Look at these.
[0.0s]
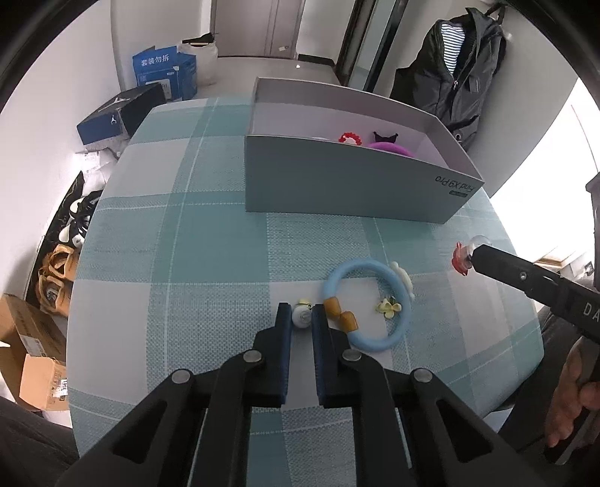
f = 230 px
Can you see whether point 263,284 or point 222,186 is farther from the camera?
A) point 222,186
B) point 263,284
A) point 222,186
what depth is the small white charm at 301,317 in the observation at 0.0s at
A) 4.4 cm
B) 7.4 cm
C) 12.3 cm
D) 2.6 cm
C) 12.3 cm
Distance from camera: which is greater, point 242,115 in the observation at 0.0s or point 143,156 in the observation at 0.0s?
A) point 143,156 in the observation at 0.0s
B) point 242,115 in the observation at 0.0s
B) point 242,115 in the observation at 0.0s
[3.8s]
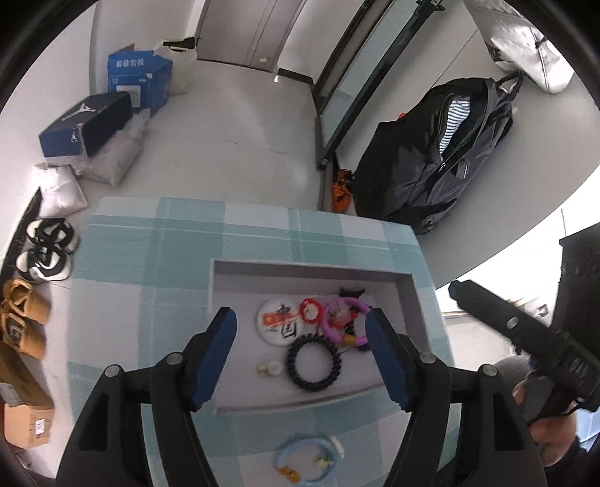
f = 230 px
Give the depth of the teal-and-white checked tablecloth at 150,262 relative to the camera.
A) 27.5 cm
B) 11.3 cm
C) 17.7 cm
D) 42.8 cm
C) 17.7 cm
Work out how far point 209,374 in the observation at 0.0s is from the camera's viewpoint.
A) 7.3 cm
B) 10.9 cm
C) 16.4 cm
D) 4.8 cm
A) 7.3 cm
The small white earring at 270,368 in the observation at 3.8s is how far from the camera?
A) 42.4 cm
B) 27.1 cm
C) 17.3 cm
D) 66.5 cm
C) 17.3 cm
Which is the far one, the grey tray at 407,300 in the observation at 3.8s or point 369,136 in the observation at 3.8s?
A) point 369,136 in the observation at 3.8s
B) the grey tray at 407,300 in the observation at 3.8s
A) point 369,136 in the observation at 3.8s
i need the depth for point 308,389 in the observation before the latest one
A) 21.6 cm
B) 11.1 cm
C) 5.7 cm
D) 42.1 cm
B) 11.1 cm
